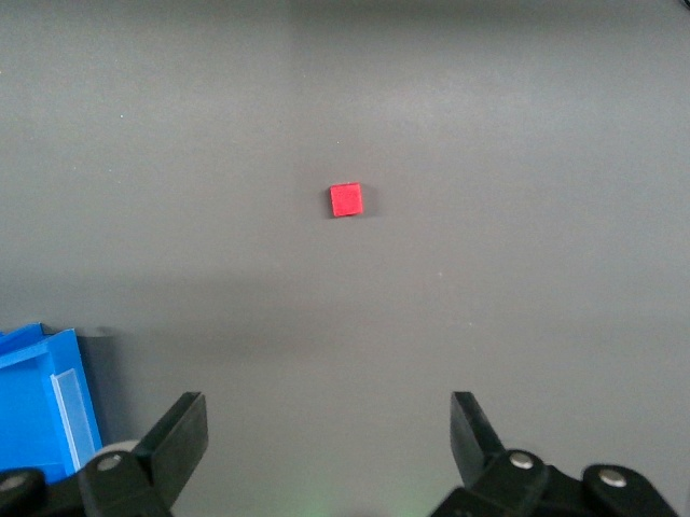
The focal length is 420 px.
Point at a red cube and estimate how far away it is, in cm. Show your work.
Pixel: (346, 196)
Endpoints: (344, 184), (348, 215)
Size in the image = sqrt((348 - 344)^2 + (215 - 184)^2) = 31 px
Actual size ≈ 3.9 cm
Distance from the camera = focal length * actual size / size in the image = 420 * 3.9 / 31 = 52.8 cm
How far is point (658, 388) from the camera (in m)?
0.621
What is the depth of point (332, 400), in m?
0.617
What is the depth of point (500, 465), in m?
0.104
